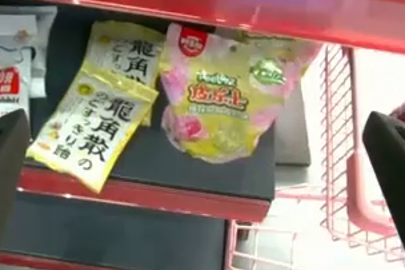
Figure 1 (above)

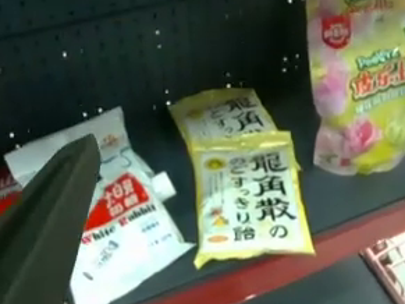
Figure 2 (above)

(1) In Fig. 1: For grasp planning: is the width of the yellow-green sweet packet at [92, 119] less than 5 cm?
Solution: No
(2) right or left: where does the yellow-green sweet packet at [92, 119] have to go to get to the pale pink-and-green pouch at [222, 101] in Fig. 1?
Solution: Right
